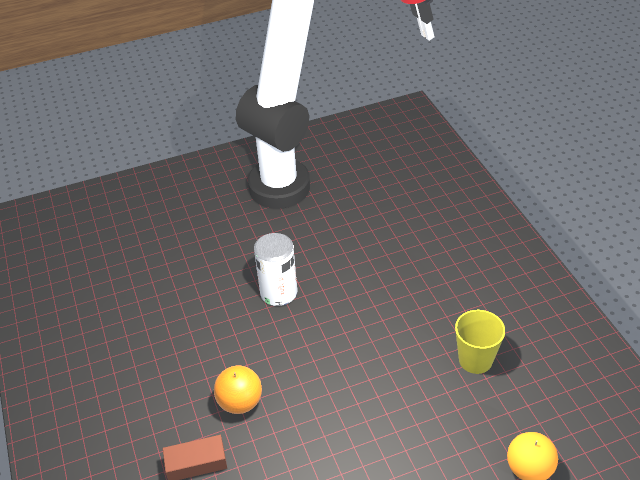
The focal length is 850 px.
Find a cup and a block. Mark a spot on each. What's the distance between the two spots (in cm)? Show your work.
Cup: pixel (480, 335), depth ≈ 138.2 cm
Block: pixel (194, 458), depth ≈ 124.7 cm
Difference in the image plane ≈ 47.5 cm
Depth difference = 138.2 - 124.7 = 13.5 cm
Straight-line distance = √(difference in the image plane² + depth difference²) = √(47.5² + 13.5²) = 49.4 cm
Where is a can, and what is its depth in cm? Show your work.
Position in the image: (276, 269)
Edge pixels: (257, 271), (294, 267)
Apparent span = √((294 - 257)² + (271 - 267)²) = 37 px
Real span ≈ 6.2 cm
Distance = focal length × real span / apparent span = 850 × 6.2 / 37 = 142.4 cm
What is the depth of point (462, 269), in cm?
152.7
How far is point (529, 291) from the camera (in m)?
1.484
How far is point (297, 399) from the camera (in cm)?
134.7
